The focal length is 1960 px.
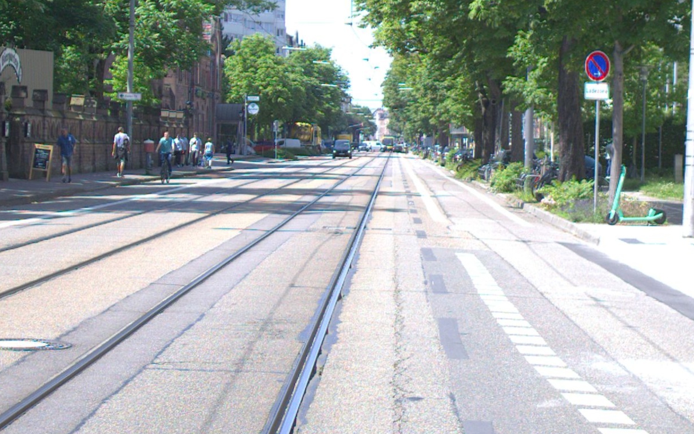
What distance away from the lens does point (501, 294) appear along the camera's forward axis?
20.5 meters

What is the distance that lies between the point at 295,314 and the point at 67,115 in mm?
48854

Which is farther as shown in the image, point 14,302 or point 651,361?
point 14,302

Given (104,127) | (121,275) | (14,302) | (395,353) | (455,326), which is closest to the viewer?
(395,353)

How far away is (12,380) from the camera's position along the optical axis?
1225 centimetres

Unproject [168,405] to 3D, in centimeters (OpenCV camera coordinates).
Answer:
(-102, 107, 1118)

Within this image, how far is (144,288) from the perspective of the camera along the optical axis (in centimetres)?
1951

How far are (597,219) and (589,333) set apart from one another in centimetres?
2279

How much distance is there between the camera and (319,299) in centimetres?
1865

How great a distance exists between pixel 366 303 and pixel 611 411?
7168 mm

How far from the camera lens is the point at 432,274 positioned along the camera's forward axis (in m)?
23.2

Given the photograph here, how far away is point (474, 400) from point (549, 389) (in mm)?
984

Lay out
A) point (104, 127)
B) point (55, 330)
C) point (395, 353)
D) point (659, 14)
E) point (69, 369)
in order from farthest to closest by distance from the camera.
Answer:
point (104, 127) → point (659, 14) → point (55, 330) → point (395, 353) → point (69, 369)

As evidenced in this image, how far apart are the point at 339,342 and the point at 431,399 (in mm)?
3504

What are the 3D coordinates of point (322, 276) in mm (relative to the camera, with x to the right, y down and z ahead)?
(-273, 659, 21822)

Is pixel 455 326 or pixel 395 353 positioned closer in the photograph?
pixel 395 353

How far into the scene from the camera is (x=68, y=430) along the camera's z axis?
10.3 meters

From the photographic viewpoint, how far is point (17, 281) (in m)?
20.2

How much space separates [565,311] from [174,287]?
13.1 ft

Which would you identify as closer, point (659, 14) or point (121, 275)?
point (121, 275)

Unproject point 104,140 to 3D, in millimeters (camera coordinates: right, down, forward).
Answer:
(-9081, -2840, 73124)

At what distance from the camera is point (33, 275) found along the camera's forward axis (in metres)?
21.2

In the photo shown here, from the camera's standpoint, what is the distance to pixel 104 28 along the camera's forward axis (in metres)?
76.4
